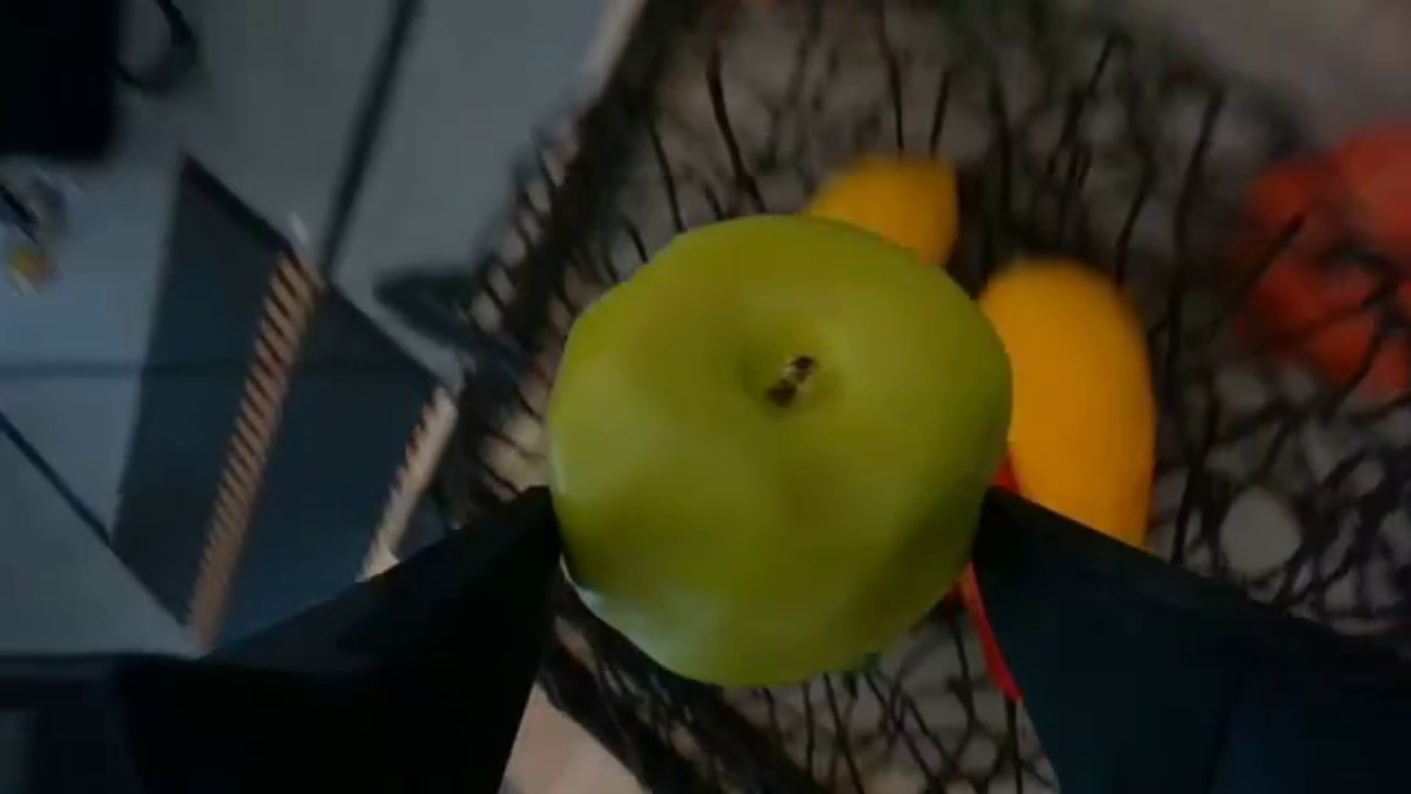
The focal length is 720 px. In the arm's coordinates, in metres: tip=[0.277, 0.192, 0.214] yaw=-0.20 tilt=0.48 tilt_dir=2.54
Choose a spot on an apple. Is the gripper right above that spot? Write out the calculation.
Apple: at (777, 442)
Where the gripper would land: (776, 528)
Gap right in the image ≈ 0.006 m
Gap up in the image ≈ 0.017 m
Image right, in the arm's axes = (cos(yaw), sin(yaw)) = (cos(-0.20), sin(-0.20)) = (0.980, -0.199)
Image up, in the arm's axes = (-sin(yaw), cos(yaw)) = (0.199, 0.980)
Move = gap right * image right + gap up * image up = 0.006 * (0.980, -0.199) + 0.017 * (0.199, 0.980) = (0.009, 0.015) m
New position = tip + move = (0.277, 0.192) + (0.009, 0.015) = (0.286, 0.207) m
Length of the move = sqrt(0.009^2 + 0.015^2) = 0.017 m
Lined up (within 0.02 m)? 0.017 < 0.02, so yes
